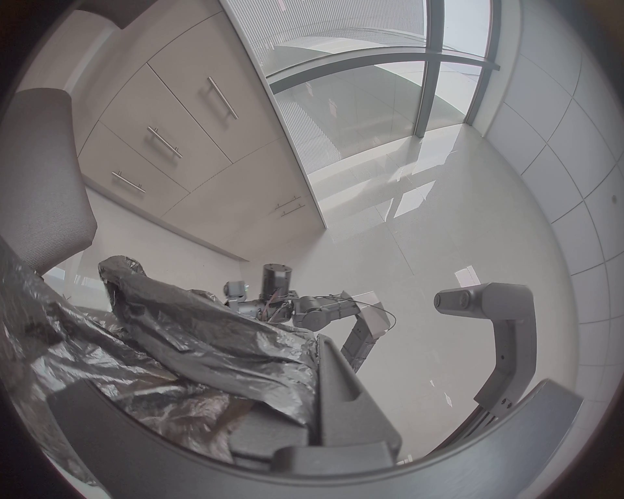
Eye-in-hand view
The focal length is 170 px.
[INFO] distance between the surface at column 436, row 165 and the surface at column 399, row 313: 1282 mm.
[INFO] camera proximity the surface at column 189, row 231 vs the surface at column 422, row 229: The surface at column 189, row 231.
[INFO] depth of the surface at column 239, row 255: 1184 mm.
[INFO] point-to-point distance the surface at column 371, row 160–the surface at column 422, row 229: 753 mm.
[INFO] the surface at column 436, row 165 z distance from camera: 1173 mm.
